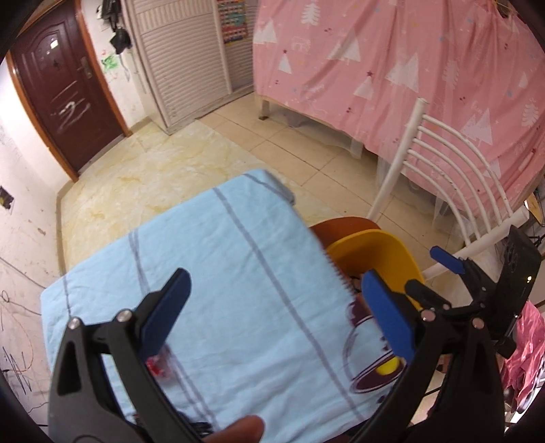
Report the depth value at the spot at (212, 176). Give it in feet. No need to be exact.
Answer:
roughly 5 ft
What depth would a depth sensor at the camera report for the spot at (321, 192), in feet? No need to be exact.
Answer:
roughly 4 ft
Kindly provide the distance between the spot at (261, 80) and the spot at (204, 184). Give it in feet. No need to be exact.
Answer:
roughly 3 ft
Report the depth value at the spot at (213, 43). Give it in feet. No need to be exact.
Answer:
roughly 5 ft
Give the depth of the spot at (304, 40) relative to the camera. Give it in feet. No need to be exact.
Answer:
roughly 3 ft
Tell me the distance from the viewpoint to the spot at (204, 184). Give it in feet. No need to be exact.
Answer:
roughly 4 ft
